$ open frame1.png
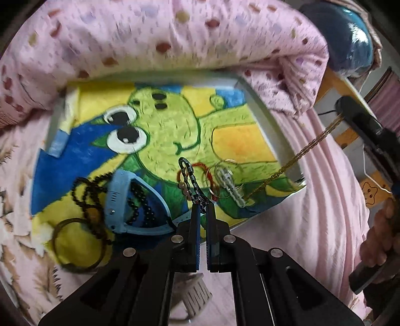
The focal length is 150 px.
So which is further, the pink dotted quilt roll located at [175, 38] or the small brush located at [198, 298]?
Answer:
The pink dotted quilt roll.
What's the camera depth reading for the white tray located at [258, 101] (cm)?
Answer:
Approx. 26.7 cm.
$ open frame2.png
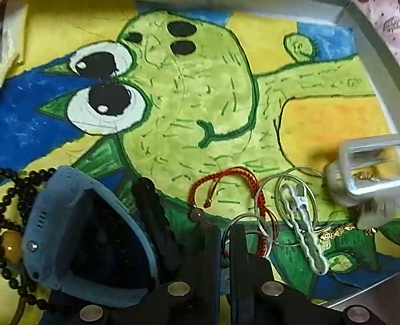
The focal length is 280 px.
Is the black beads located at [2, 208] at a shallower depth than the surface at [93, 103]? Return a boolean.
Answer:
True
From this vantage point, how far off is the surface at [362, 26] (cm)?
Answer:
Approx. 22.3 cm.
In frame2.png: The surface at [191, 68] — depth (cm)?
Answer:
Approx. 19.8 cm.
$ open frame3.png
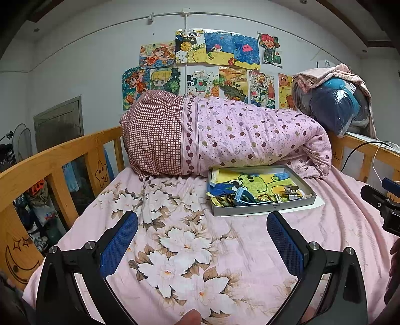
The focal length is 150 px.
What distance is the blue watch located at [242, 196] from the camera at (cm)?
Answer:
Approx. 43.3 cm.
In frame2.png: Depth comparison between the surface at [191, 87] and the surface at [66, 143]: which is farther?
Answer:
The surface at [191, 87].
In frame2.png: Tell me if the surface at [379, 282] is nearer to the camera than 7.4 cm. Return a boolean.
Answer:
False
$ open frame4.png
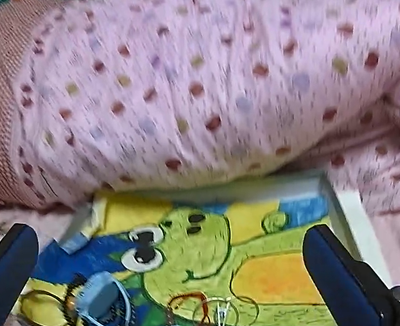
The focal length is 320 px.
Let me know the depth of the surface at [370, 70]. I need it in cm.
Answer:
Approx. 30.3 cm.
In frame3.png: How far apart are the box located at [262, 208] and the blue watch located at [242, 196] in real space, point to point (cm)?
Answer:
Approx. 7.1 cm.
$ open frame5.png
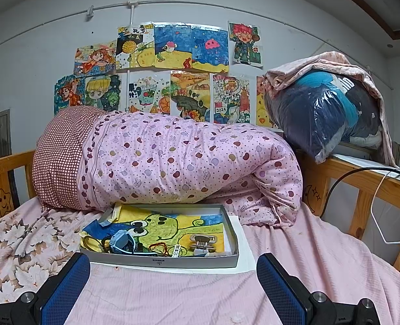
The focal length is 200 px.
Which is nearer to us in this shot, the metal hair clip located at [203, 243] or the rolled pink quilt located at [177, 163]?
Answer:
The metal hair clip.
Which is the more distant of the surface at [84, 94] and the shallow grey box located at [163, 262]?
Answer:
The surface at [84, 94].
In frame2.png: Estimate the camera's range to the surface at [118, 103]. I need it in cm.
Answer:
Approx. 17.8 cm.
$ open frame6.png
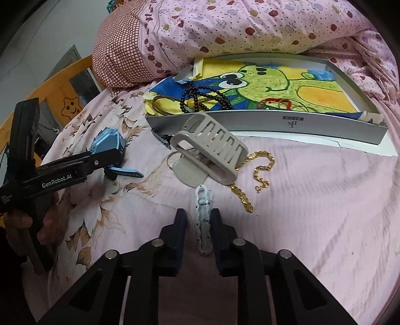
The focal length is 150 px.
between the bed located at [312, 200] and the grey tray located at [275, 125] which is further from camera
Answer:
The grey tray.
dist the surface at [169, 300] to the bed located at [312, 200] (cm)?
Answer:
Approx. 13.6 cm.
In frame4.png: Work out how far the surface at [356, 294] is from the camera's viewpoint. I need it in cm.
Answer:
Approx. 7.6 cm.
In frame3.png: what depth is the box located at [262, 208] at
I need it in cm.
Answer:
Approx. 39.4 cm.
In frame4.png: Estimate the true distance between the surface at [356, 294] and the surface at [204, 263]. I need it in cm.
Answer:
Approx. 29.8 cm.
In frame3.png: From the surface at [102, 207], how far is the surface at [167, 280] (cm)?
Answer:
Approx. 26.9 cm.
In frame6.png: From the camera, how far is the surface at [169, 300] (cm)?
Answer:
Approx. 8.3 cm.
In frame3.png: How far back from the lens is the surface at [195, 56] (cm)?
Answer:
Approx. 100.9 cm.
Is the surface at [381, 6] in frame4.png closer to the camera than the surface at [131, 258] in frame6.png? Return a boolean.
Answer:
False
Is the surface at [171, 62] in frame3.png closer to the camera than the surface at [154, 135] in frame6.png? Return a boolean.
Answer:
False
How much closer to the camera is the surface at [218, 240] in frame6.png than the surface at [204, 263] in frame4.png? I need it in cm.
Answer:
27.9 cm.
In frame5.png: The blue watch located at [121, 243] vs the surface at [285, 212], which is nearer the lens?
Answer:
The blue watch located at [121, 243].
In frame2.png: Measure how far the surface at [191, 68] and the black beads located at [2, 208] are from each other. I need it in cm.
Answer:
Approx. 15.6 cm.
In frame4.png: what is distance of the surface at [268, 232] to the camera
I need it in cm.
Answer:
Approx. 38.4 cm.
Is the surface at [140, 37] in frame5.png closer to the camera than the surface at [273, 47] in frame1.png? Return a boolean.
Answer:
False
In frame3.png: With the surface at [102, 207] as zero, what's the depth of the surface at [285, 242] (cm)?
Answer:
Approx. -27.7 cm.
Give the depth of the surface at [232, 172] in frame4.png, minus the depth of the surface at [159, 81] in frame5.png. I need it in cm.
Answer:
-81.6 cm.
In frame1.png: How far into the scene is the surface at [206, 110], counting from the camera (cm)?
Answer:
Approx. 24.2 cm.
